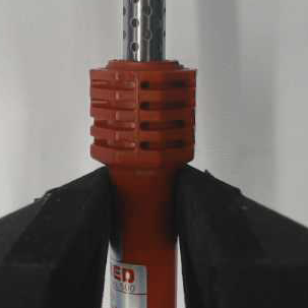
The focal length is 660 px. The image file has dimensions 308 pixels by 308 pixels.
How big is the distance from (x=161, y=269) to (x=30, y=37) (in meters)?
0.08

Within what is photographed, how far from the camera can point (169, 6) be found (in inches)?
7.66

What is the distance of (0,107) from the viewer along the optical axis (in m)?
0.20

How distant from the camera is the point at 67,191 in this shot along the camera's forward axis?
0.13 meters

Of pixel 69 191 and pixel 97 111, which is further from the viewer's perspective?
pixel 97 111

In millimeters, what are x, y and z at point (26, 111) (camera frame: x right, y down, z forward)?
(-38, -13, 199)

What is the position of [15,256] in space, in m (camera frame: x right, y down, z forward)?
(-0.019, 0.014, 0.090)

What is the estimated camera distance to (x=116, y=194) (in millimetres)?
153

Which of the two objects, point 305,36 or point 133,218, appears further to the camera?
point 305,36

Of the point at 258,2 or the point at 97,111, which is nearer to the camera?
the point at 97,111

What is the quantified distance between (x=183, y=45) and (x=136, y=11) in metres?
0.05

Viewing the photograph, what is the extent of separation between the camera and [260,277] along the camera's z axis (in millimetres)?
81

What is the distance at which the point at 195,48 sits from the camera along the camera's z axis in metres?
0.20

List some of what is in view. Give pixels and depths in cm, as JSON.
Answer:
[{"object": "soldering iron", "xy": [143, 122], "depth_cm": 14.7}]

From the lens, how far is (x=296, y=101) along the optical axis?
0.698ft

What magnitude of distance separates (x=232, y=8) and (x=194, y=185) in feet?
0.27

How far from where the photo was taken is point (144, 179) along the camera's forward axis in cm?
15.0
